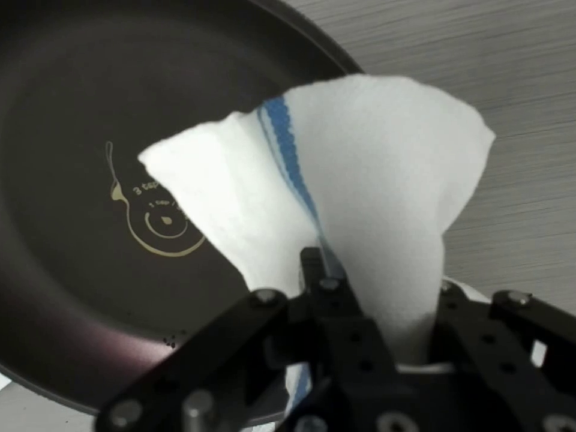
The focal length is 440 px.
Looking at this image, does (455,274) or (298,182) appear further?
(455,274)

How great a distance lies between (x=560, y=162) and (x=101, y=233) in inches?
11.80

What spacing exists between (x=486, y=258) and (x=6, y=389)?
0.447 m

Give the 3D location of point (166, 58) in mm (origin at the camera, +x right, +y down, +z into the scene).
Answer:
(-68, -88, 244)

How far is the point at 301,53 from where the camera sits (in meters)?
0.219

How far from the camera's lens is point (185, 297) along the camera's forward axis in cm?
33.5

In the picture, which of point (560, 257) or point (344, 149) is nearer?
point (344, 149)

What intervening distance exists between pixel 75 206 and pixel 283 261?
182 millimetres

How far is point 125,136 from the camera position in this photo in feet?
0.883

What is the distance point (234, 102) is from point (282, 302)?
16.7 centimetres

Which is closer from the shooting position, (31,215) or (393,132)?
(393,132)

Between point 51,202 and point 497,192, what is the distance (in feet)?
0.961

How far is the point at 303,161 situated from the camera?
0.521 ft

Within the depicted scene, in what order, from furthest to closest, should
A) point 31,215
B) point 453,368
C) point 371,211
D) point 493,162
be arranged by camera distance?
point 31,215, point 493,162, point 371,211, point 453,368

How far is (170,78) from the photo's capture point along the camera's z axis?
0.250m

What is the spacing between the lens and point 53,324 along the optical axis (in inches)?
13.14

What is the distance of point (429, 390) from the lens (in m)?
0.091

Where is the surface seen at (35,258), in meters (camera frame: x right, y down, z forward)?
(-0.185, 0.031, 0.317)

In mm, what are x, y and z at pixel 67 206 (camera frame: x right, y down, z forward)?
(-150, -6, 297)

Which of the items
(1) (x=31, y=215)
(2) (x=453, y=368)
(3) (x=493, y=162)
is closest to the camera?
(2) (x=453, y=368)

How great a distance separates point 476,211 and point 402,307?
0.604ft

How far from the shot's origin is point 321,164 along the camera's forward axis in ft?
0.505

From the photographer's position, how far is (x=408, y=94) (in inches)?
6.00
